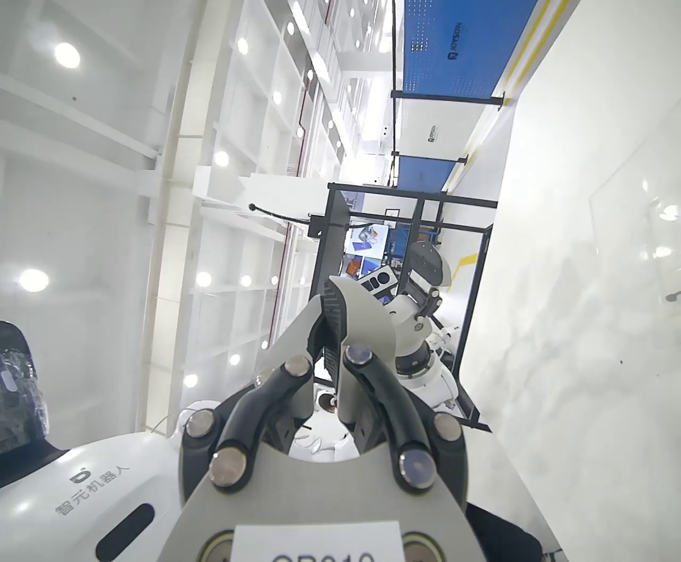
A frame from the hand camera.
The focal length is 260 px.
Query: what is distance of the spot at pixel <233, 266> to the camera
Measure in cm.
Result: 423.4 centimeters.
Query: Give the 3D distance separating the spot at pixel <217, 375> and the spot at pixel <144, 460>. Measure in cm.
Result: 454.9 centimeters.
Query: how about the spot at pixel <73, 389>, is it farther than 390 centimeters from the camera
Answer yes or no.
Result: No.
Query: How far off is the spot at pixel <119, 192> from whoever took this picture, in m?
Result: 2.605 meters.
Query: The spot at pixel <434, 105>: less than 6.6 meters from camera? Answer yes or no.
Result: Yes.
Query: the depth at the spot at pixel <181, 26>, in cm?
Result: 269.7 centimeters.
